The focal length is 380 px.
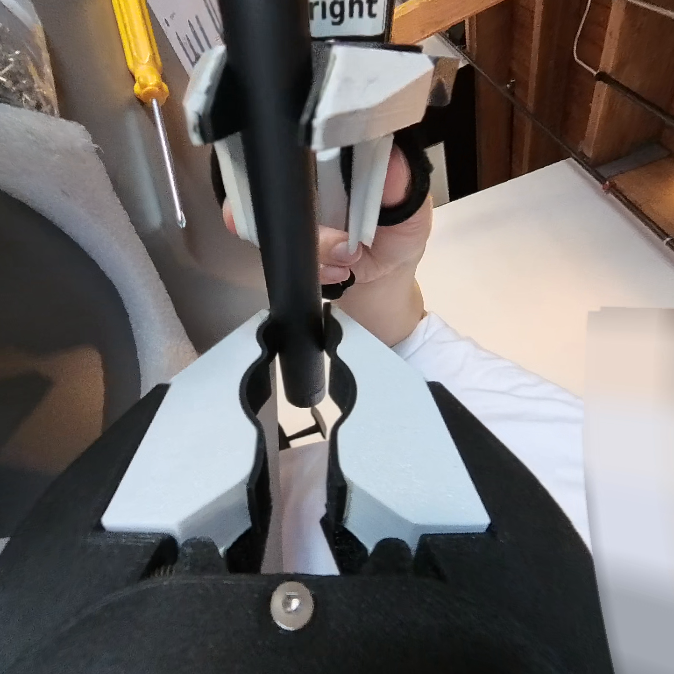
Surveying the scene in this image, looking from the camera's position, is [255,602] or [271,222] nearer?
[255,602]

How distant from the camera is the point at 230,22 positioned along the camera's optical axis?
0.226 feet

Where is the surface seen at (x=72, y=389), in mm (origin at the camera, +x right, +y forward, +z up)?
(-78, 104, -16)

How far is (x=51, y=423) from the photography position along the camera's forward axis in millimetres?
95

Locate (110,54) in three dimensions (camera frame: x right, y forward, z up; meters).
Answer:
(-0.115, 0.183, 0.143)

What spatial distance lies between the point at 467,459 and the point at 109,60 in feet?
0.779

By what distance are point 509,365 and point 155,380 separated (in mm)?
324

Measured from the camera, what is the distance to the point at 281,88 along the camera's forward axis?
7.5 centimetres

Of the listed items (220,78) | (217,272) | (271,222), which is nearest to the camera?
(220,78)

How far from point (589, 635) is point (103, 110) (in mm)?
228

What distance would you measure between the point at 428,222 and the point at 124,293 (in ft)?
0.500

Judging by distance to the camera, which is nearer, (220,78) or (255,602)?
(255,602)

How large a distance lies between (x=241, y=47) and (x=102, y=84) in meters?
0.146

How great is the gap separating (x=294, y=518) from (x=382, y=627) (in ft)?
0.828

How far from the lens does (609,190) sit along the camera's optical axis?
9.067 feet

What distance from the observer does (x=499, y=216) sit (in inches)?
120.12

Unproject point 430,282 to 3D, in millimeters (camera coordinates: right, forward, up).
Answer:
(678, 2887, 399)

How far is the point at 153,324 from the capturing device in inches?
5.36

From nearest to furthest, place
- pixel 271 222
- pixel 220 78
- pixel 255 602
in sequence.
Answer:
pixel 255 602
pixel 220 78
pixel 271 222

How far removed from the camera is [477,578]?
0.190ft

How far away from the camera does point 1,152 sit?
0.091 m

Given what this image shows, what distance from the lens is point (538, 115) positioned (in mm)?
4051
